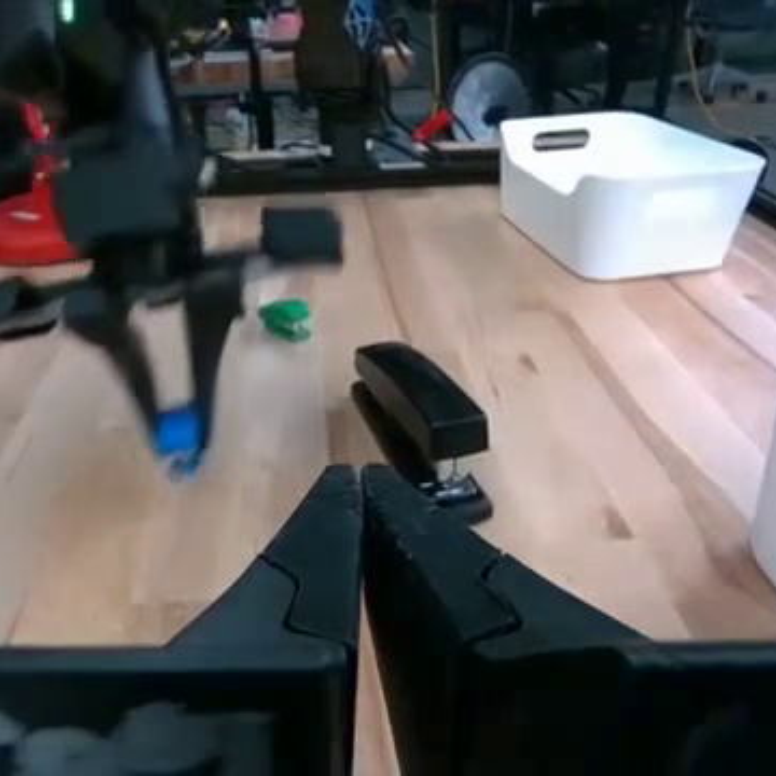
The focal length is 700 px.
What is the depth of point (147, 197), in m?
0.28
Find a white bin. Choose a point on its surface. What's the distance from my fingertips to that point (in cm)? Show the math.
Where the fingertips would meet: at (375, 506), depth ≈ 10.9 cm
White bin: at (632, 203), depth ≈ 48.7 cm
Ahead = object depth - fingertip depth = 48.7 - 10.9 = 37.8 cm
Right of the fingertips ≈ 21.6 cm
Down from the fingertips ≈ -14.6 cm
Distance = sqrt(ahead^2 + right^2 + down^2) = sqrt(37.8^2 + 21.6^2 + (-14.6)^2) = 45.9 cm
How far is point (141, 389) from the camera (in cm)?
32.9
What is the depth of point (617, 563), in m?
0.29
